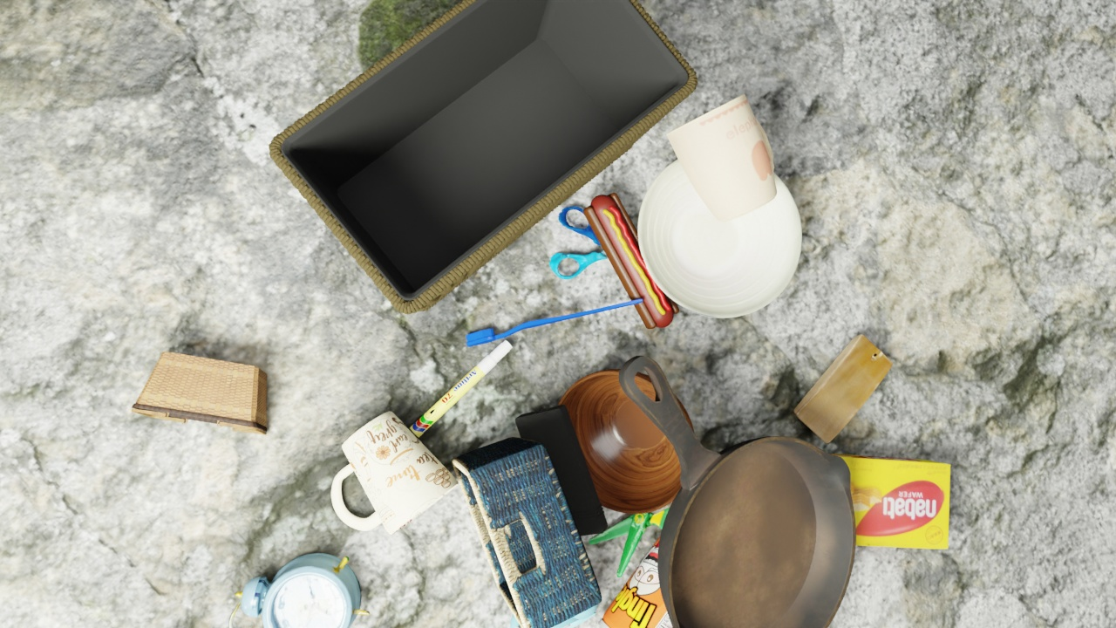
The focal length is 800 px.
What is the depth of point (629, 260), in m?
0.816
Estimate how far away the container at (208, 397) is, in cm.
76.6
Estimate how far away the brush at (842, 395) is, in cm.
86.5
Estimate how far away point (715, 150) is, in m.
0.752
